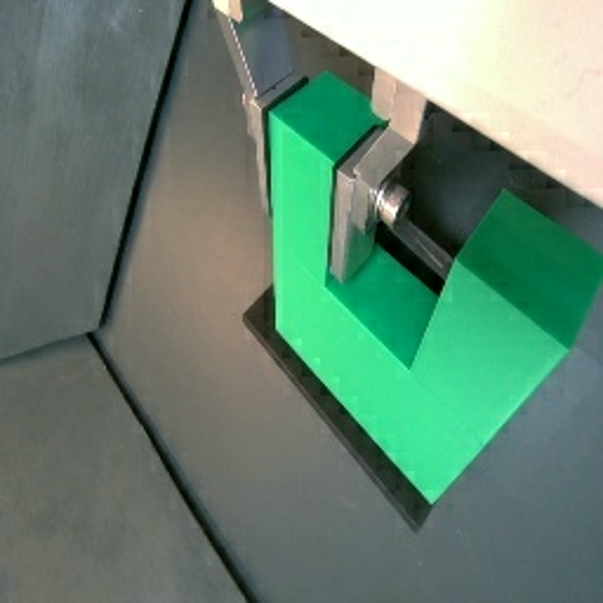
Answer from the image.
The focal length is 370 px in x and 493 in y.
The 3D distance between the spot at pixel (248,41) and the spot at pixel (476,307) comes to 92 mm.
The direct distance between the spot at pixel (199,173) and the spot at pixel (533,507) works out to 252 mm.
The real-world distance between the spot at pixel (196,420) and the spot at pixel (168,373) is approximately 40 mm.
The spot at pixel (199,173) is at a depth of 268 mm.
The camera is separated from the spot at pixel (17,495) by 296 mm.
